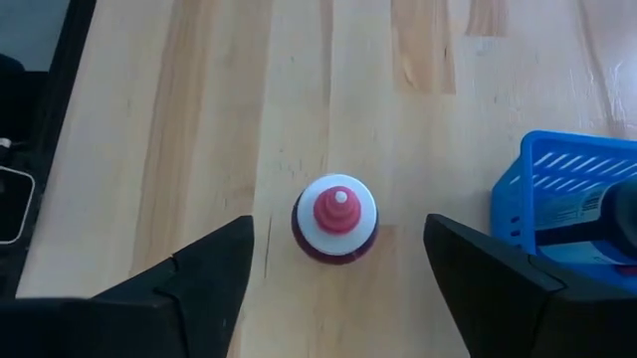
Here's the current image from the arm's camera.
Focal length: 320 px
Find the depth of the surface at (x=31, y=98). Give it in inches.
9.1 inches
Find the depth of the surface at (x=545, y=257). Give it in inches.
6.8 inches
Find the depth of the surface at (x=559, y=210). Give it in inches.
6.1 inches
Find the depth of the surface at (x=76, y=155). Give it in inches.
8.6 inches
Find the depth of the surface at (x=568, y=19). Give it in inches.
9.4 inches
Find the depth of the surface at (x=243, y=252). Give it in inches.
3.6 inches
